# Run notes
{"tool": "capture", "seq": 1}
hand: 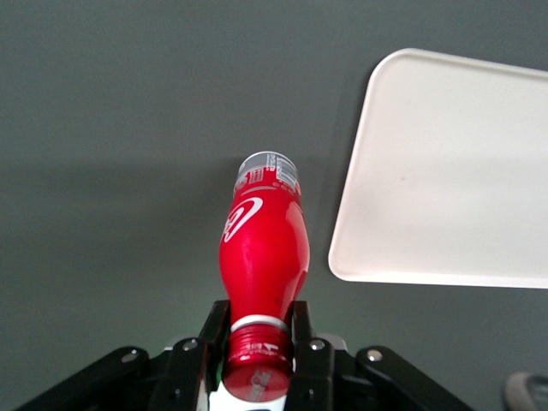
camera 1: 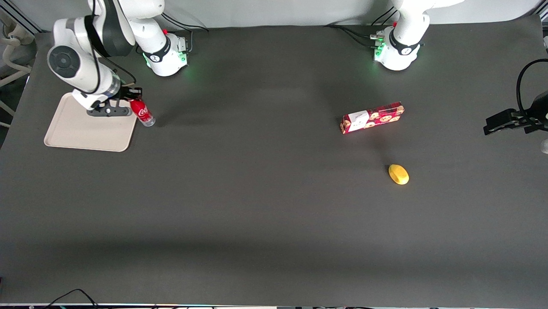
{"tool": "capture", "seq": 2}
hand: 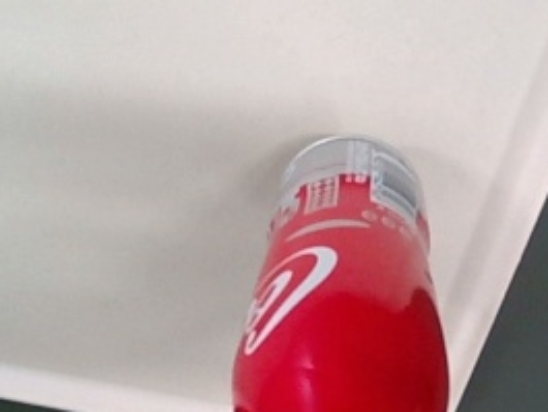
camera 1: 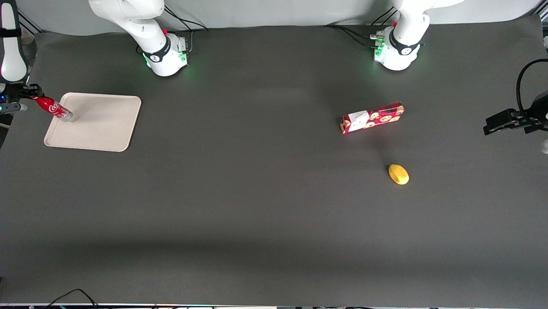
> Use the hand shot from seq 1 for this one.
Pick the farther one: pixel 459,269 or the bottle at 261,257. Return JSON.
{"value": "pixel 459,269"}
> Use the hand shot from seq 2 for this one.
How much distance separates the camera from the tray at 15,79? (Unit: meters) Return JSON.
{"value_m": 0.29}
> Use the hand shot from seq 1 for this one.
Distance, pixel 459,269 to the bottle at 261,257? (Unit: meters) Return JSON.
{"value_m": 0.39}
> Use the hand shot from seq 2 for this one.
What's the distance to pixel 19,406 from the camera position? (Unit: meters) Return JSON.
{"value_m": 0.35}
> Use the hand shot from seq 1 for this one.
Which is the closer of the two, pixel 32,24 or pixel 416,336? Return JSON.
{"value": "pixel 32,24"}
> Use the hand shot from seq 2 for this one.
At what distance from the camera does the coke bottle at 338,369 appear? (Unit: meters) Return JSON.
{"value_m": 0.15}
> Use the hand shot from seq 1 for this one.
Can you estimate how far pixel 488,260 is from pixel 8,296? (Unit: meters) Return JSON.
{"value_m": 0.59}
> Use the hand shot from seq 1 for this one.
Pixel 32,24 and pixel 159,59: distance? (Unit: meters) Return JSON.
{"value_m": 0.10}
